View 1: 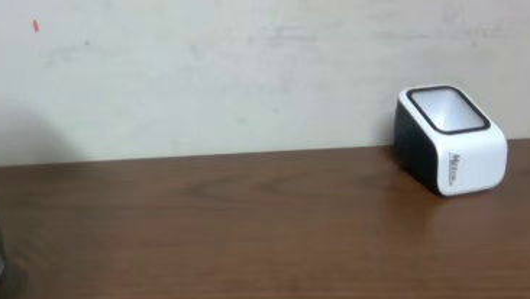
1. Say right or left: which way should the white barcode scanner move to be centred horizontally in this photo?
Left
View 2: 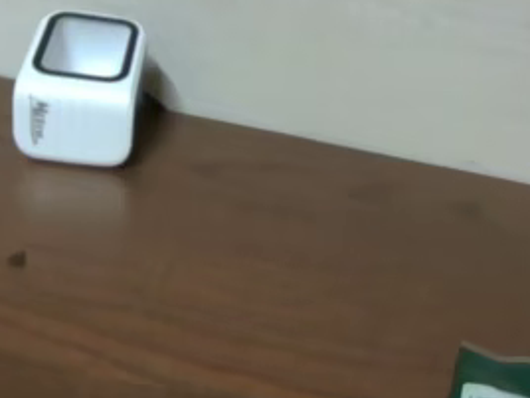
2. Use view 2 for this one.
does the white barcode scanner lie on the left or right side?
Left
